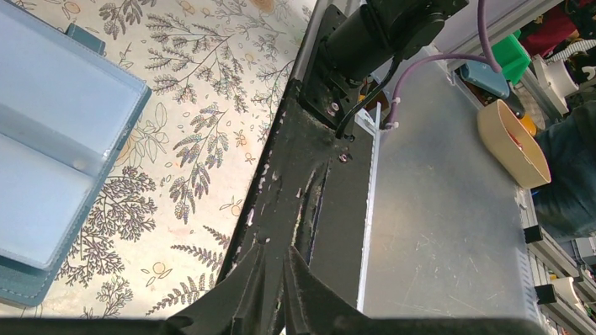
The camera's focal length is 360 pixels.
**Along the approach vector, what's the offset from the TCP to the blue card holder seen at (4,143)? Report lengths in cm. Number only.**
5.9

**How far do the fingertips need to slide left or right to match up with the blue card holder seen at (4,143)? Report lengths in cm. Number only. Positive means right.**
-13.8

